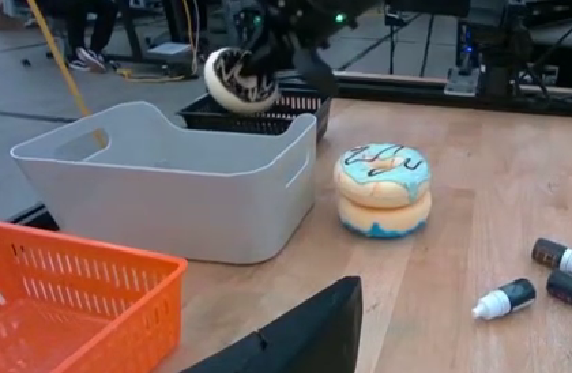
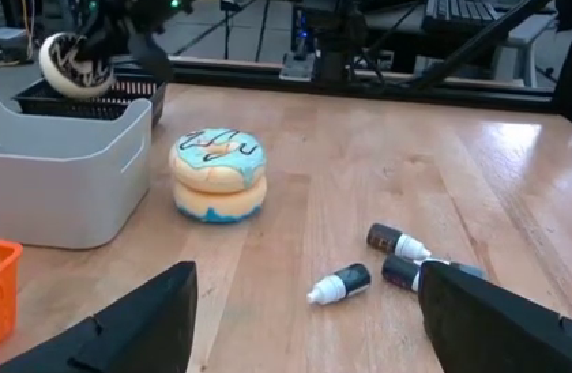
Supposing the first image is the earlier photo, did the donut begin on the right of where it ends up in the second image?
Yes.
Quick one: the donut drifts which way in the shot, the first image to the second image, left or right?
Left.
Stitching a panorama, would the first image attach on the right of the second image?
No.
